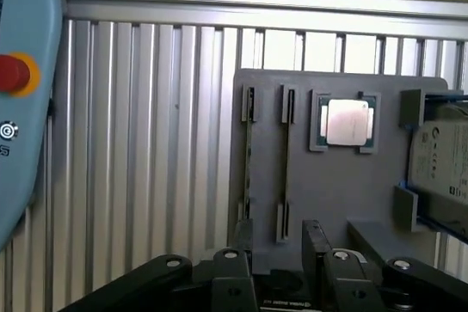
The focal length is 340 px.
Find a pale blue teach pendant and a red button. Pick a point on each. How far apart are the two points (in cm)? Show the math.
Pale blue teach pendant: pixel (9, 94), depth ≈ 28.4 cm
Red button: pixel (7, 72), depth ≈ 26.6 cm
Offset across the image ≈ 1.9 cm
Depth offset = 28.4 − 26.6 = 1.8 cm
Total distance = √(offset across the image² + depth offset²) = √(1.9² + 1.8²) = 2.6 cm
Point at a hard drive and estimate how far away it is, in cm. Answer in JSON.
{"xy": [461, 162], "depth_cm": 25.1}
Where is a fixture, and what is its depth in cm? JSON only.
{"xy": [344, 205], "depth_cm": 33.2}
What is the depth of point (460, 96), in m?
0.27
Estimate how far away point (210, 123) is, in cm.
33.6
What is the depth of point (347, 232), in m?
0.33
